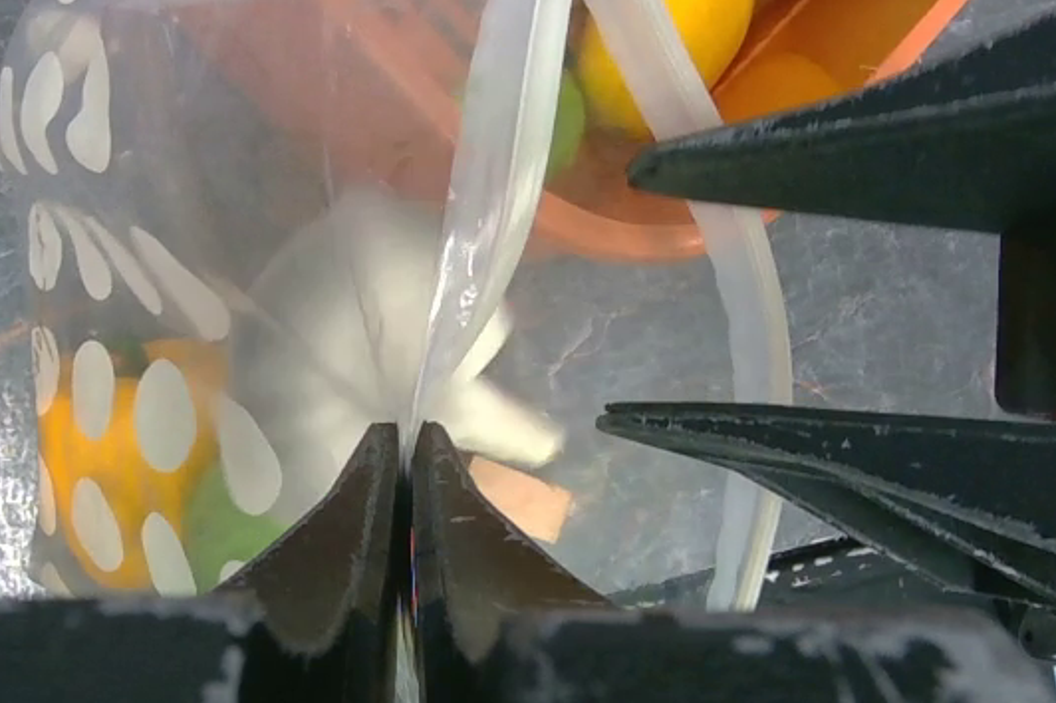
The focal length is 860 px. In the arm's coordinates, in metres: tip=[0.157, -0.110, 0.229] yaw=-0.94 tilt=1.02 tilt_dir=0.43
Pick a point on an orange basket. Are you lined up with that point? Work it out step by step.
Orange basket: pixel (862, 6)
Spot straight below the gripper: (252, 436)
Gap right in the image ≈ 0.223 m
Gap up in the image ≈ 0.166 m
Image right, in the arm's axes = (cos(yaw), sin(yaw)) = (cos(-0.94), sin(-0.94)) = (0.590, -0.808)
Image up, in the arm's axes = (-sin(yaw), cos(yaw)) = (0.808, 0.590)
Move = gap right · image right + gap up · image up = 0.223 · (0.590, -0.808) + 0.166 · (0.808, 0.590) = (0.266, -0.082) m
Goal = tip + move = (0.157, -0.110) + (0.266, -0.082) = (0.423, -0.192) m
Length of the move = √(0.266² + (-0.082)²) = 0.278 m
Lined up (within 0.02 m)? 0.278 ≥ 0.02, so no
